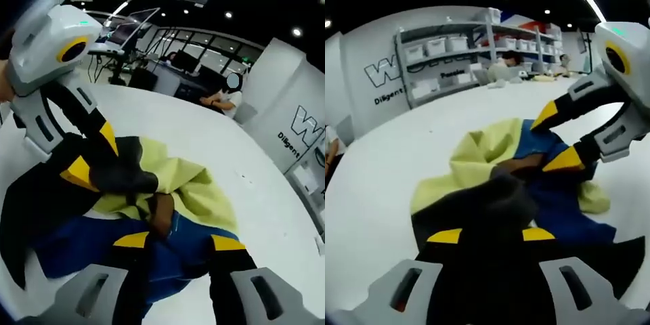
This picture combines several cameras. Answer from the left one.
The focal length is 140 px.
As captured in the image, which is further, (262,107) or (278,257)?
(262,107)

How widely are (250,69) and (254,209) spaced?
2.635 m

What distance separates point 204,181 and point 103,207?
0.408 ft

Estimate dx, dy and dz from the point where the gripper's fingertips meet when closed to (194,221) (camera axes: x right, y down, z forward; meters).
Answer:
(0.007, -0.001, 0.010)

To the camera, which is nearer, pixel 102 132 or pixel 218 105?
pixel 102 132

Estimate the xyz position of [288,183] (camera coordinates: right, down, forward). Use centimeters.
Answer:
(74.9, 12.1, 60.6)

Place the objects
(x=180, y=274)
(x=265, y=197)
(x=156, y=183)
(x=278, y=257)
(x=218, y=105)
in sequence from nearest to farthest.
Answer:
(x=180, y=274) < (x=156, y=183) < (x=278, y=257) < (x=265, y=197) < (x=218, y=105)

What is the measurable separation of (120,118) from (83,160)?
0.211 m

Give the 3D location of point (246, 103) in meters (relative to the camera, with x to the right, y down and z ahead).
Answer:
(1.192, -0.890, 1.699)

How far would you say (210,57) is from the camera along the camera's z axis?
9.788 ft

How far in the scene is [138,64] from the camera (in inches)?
144.59

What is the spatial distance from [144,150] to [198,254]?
0.491ft

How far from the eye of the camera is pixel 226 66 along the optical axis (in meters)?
2.675

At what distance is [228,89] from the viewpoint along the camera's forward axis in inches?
64.78

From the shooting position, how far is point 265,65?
152.9 centimetres

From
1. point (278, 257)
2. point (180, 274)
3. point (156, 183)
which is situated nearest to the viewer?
point (180, 274)

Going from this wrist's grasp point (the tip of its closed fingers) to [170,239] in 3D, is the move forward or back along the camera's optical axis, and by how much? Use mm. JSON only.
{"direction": "back", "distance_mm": 20}

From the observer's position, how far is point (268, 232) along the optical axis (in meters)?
0.237

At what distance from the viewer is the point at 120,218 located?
0.147m

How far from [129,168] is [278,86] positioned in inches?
101.14

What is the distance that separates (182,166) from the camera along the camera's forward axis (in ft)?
0.579

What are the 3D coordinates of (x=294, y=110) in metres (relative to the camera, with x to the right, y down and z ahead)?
(2.137, -0.915, 1.488)

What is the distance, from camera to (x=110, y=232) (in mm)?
125

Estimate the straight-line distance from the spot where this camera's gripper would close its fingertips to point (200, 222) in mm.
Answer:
18

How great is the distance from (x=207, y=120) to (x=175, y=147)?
0.368 meters

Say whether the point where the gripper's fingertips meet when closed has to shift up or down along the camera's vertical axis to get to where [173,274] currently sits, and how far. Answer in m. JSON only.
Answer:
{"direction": "down", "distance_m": 0.019}

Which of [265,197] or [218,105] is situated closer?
[265,197]
